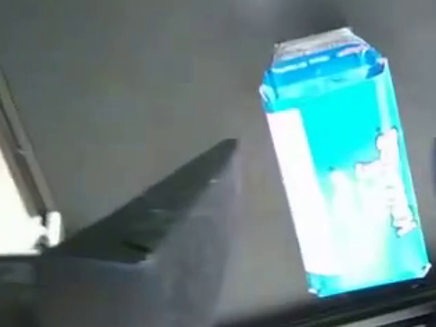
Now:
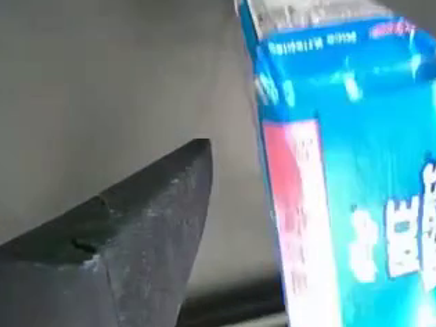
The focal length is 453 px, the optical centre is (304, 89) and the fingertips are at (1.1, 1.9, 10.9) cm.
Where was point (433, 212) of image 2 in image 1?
[392, 172]
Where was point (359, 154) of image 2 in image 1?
[330, 130]
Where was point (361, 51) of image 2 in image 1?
[329, 65]
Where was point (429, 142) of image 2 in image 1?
[378, 120]
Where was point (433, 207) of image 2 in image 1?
[391, 168]
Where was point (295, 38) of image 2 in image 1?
[290, 63]
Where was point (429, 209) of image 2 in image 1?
[388, 170]
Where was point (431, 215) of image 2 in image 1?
[390, 174]
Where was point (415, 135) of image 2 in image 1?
[367, 115]
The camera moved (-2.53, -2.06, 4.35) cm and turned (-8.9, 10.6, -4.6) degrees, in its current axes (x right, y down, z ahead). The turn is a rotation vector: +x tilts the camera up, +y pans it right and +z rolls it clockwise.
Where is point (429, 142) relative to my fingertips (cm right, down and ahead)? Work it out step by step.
Same point in image 1: (378, 120)
Lens distortion: small
With the camera's turn undone = (378, 120) rotated by (8.9, -10.6, 4.6) degrees = (294, 52)
Disparity in x = 294 - 429 = -135 px
Pixels from centre = 294 - 304 = -10 px
Depth = (focal length * move right - pixels from centre * move ahead) / disparity = (453 * (-2.53) - (-10) * 4.35) / (-135) = (-1146.09 - (-43.5)) / (-135) = -1102.59 / (-135) = 8.2 cm
Right of the camera = (x - centre x) * depth / focal length = (429 - 304) * 8.2 / 453 = 2.3 cm
Down from the camera = (y - centre y) * depth / focal length = (142 - 89) * 8.2 / 453 = 1.0 cm
Offset = (right, down, depth) - fingertips = (2.3, 1.0, 8.2) - (1.1, 1.9, 10.9) = (1.2, -0.9, -2.7) cm
Would closing now pinch that exact spot? maybe
